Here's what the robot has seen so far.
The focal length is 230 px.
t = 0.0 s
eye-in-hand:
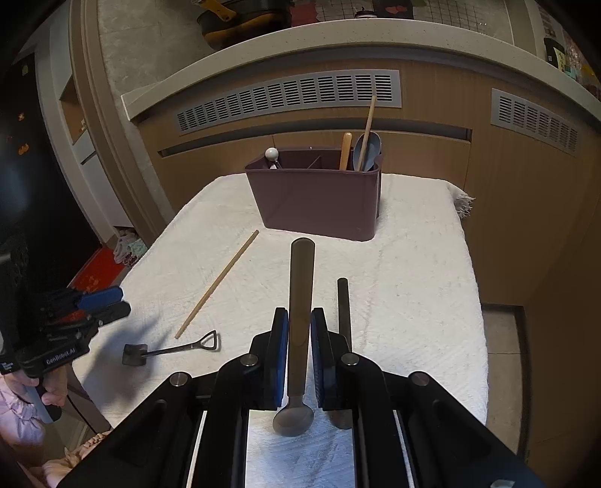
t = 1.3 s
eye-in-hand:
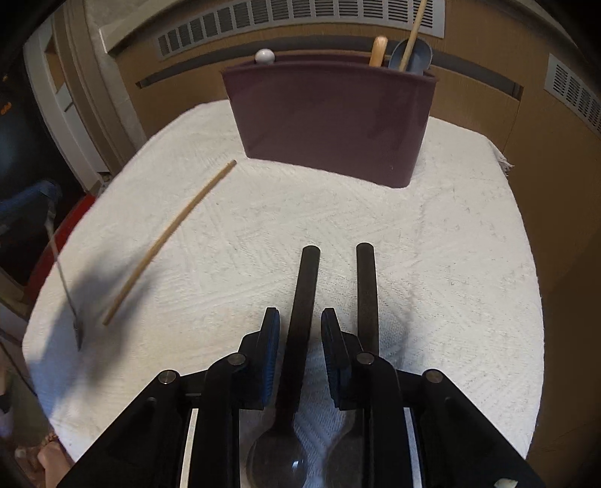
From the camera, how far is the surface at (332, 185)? 19.7 cm.
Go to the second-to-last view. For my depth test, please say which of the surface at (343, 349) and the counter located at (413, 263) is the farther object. The counter located at (413, 263).
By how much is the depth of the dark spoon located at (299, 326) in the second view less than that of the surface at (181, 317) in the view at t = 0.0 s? 14.0 cm.
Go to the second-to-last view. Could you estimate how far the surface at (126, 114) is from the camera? 50.4 cm.
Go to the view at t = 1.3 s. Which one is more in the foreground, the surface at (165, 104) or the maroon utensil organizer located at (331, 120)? The maroon utensil organizer located at (331, 120).
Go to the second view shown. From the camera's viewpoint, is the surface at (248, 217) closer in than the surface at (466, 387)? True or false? False.
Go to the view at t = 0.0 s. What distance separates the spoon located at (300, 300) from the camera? 11.6 cm.
